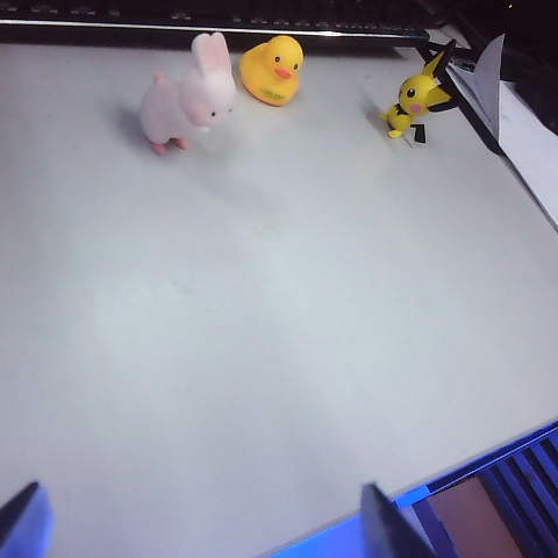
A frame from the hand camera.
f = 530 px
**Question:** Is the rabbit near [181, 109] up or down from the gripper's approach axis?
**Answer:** up

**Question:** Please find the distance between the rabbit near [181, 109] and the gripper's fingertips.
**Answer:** roughly 22.2 centimetres

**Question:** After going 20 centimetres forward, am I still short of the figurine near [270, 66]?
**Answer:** yes

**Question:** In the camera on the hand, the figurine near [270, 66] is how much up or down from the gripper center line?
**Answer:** 3.1 centimetres up

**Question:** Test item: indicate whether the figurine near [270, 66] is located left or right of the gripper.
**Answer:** right

